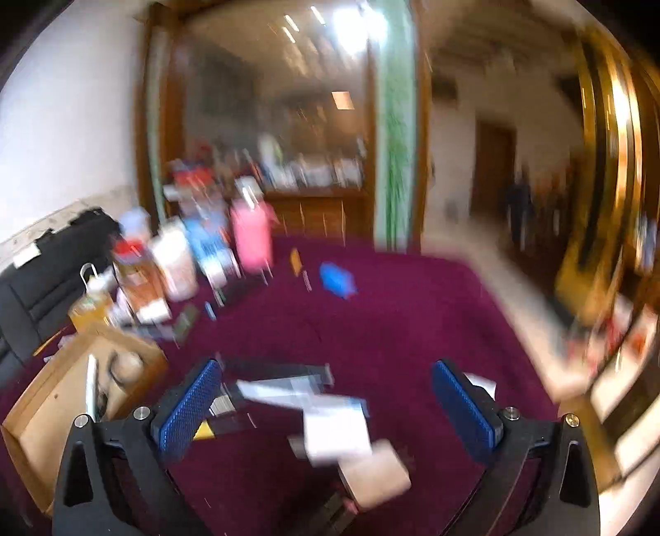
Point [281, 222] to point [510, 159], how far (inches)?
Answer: 184.3 inches
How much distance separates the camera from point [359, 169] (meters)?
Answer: 1.141 meters
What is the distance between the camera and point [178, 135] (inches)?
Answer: 48.2 inches
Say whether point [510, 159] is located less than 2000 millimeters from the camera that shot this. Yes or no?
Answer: No
